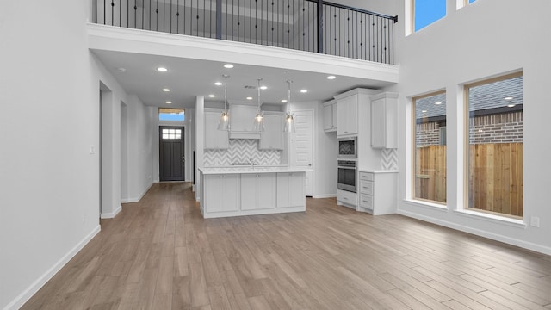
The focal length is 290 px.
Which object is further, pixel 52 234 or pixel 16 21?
pixel 52 234

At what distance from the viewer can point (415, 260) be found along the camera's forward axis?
312 cm

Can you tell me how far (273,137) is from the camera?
7906 millimetres

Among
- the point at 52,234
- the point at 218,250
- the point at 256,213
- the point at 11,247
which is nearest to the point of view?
the point at 11,247

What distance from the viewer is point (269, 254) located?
10.9 ft

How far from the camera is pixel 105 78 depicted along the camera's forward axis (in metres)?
4.69

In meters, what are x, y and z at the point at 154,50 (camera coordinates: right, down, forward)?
(-1.70, -1.47, 4.06)

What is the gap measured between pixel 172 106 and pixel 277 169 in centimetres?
496

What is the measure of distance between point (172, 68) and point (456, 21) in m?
4.51

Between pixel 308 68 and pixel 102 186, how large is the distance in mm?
4165

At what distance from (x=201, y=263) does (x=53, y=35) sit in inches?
107

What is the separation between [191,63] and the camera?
4461 millimetres

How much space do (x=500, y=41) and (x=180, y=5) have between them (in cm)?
746

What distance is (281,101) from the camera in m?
7.86

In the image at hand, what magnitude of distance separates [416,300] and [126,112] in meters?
6.84

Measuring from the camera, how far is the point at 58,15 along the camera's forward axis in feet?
9.64

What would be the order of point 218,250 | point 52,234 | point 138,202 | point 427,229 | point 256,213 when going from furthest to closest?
1. point 138,202
2. point 256,213
3. point 427,229
4. point 218,250
5. point 52,234

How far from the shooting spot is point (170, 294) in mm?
2355

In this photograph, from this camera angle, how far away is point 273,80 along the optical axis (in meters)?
5.57

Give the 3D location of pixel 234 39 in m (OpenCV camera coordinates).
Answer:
(-1.39, -3.93, 9.81)

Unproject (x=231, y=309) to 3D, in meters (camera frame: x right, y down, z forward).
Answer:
(-0.33, 1.14, 2.13)

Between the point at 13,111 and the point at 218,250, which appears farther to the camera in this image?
the point at 218,250

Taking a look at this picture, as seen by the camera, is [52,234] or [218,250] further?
[218,250]
